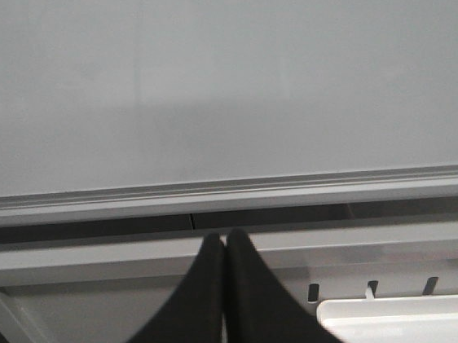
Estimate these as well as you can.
- the white tray @ column 403, row 327 L/R of the jaws: Right.
- EE-frame vertical error the whiteboard @ column 224, row 72: 0.041 m up.
- the whiteboard @ column 224, row 72 along-axis offset from fingertips: 0.089 m.
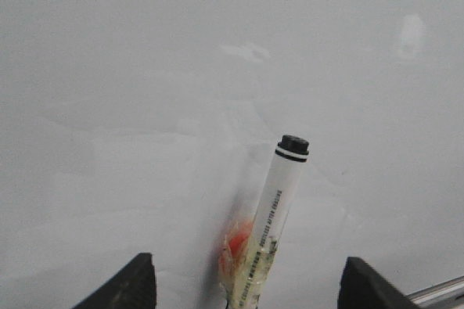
- the marker @ column 262, row 258 along-axis offset from fingertips: 0.061 m.
